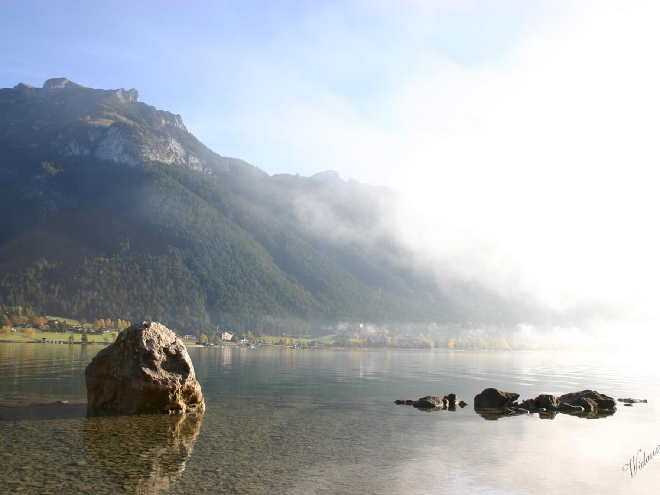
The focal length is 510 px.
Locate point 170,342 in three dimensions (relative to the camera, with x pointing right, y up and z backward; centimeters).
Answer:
(-1336, -804, -4262)

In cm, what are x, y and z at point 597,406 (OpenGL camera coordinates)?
(2796, -1670, -5378)

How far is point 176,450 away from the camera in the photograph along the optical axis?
28.2 m

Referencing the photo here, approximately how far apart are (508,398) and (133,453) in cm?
3987

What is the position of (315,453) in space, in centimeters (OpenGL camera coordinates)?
(-81, -1175, -2897)

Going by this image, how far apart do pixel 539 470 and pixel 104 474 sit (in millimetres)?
21942

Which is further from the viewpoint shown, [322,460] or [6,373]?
[6,373]

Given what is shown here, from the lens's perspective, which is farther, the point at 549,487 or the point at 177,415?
the point at 177,415

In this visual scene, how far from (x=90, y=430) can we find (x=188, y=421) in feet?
23.2

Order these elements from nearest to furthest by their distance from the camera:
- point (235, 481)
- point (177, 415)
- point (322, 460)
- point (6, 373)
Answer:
point (235, 481)
point (322, 460)
point (177, 415)
point (6, 373)

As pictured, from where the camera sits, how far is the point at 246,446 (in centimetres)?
2995

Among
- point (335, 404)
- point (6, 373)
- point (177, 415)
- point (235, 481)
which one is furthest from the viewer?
point (6, 373)

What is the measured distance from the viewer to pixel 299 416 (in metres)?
41.9

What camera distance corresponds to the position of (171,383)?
132 feet

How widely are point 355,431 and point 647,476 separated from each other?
57.2ft

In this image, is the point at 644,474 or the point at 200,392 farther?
the point at 200,392

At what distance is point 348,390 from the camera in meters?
64.4

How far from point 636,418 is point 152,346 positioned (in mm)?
44458

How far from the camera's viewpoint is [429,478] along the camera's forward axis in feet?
81.6

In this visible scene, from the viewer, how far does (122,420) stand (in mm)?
36443

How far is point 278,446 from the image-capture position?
30.3 meters

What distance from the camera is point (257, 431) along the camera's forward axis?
3468 centimetres

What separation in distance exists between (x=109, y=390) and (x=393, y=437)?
2269cm
